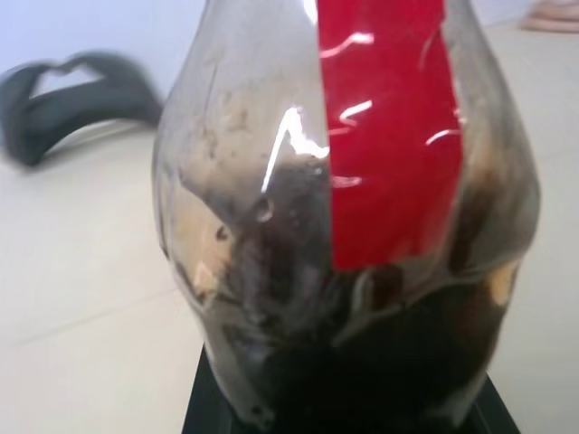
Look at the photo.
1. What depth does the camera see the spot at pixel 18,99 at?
Roughly 0.342 m
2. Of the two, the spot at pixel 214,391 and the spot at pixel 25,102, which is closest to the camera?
The spot at pixel 214,391
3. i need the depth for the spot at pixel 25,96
Roughly 0.344 m
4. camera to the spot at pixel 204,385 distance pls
Roughly 0.064 m
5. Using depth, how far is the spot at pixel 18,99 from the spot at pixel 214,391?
Roughly 0.402 m
